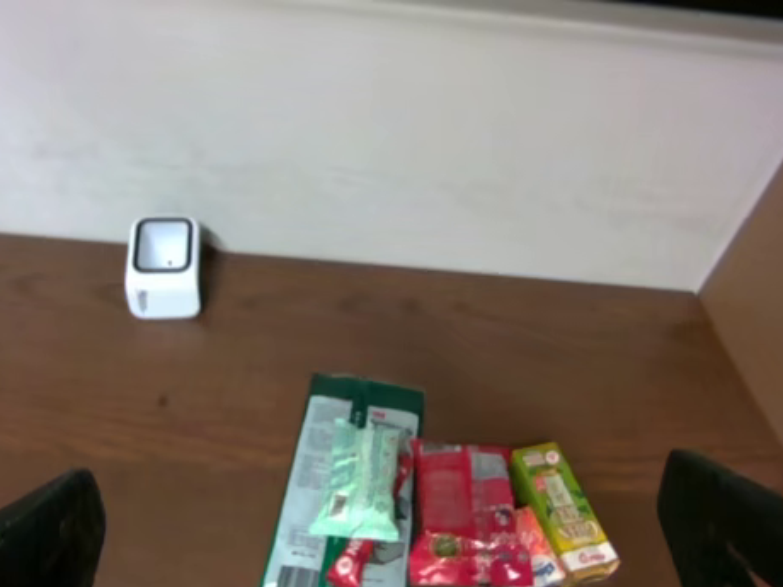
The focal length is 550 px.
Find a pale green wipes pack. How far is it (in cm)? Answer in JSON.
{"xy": [356, 516], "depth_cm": 52.6}
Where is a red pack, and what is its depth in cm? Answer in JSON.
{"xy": [468, 553], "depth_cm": 51.1}
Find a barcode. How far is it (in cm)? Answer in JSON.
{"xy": [298, 579], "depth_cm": 50.2}
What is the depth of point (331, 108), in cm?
66.8
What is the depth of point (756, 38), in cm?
59.8
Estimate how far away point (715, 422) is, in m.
0.693
